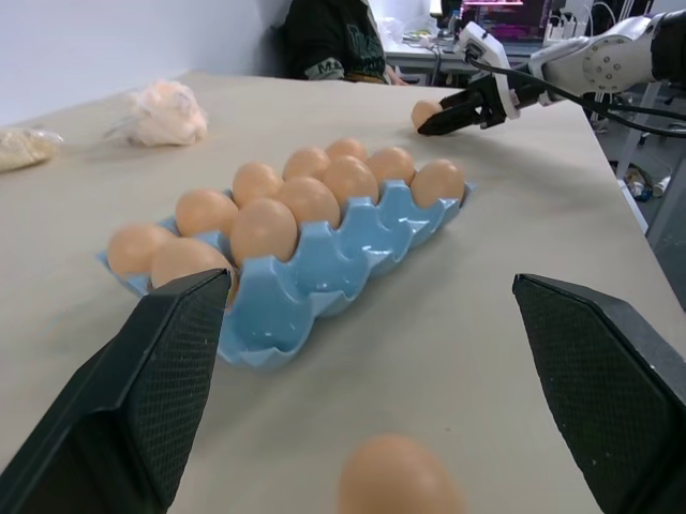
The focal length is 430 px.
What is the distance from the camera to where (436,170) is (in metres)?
0.331

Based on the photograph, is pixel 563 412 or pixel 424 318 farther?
pixel 424 318

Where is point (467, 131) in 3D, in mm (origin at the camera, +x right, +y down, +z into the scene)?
(169, -170, 562)

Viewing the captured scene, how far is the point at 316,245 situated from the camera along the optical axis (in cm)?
25.0

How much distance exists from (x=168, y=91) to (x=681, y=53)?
0.537 m

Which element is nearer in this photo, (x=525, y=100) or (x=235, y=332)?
(x=235, y=332)

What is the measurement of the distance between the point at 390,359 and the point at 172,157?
0.400m

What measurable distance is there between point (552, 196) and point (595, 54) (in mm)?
159

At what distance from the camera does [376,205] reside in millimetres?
301

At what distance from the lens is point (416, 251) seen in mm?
311

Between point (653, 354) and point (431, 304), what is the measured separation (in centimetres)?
19.5

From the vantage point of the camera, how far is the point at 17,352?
0.752 feet

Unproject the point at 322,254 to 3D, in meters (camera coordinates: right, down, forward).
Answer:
(-0.011, -0.003, 0.251)

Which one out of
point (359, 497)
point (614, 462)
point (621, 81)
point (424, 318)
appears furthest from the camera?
point (621, 81)

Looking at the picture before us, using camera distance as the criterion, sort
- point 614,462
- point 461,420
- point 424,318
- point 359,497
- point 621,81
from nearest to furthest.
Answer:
point 614,462 < point 359,497 < point 461,420 < point 424,318 < point 621,81

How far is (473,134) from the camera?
0.546 metres

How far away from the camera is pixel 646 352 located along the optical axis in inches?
2.50

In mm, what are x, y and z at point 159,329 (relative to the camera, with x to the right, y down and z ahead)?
(-29, 11, 68)

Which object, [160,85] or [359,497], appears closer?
[359,497]

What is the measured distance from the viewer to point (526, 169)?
0.439 metres

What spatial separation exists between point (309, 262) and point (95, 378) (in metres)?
0.188

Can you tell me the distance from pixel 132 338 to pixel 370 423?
14.1 cm

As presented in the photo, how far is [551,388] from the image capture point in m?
0.086
